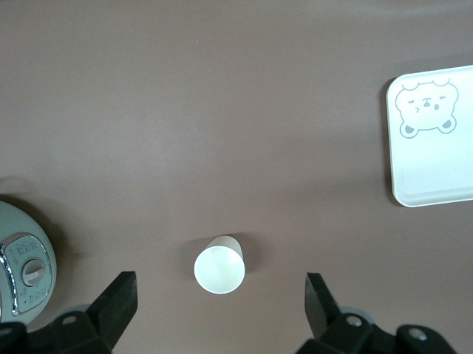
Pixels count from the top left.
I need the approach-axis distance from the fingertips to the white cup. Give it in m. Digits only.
0.271

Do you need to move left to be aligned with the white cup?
Yep.

